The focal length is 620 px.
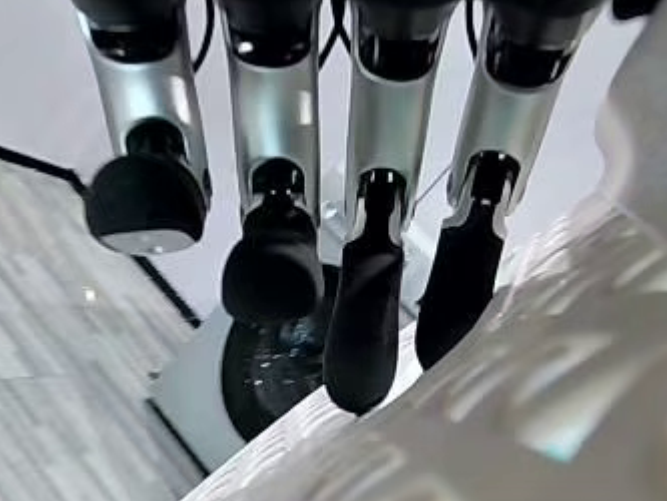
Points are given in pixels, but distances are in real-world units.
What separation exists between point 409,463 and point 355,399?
2.7cm

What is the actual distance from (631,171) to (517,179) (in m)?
0.049

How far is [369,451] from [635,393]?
61 mm

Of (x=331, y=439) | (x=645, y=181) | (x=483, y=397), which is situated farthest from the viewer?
(x=331, y=439)

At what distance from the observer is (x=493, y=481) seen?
0.092 meters

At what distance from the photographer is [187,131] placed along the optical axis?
12.3 centimetres

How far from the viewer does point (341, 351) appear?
0.452 feet

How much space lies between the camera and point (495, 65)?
0.410 feet

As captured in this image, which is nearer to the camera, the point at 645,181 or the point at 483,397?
the point at 645,181

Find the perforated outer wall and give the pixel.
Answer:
(513, 491)

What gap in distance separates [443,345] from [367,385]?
0.019 meters

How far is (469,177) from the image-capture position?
132 mm

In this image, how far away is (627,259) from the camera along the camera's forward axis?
0.122m

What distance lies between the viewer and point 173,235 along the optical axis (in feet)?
0.394

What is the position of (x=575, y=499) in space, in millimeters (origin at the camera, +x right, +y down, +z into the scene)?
(32, 33, 78)

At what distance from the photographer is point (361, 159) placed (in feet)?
0.446

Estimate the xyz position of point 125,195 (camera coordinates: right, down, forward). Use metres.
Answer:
(-0.037, -0.009, 0.118)

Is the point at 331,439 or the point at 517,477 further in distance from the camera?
the point at 331,439
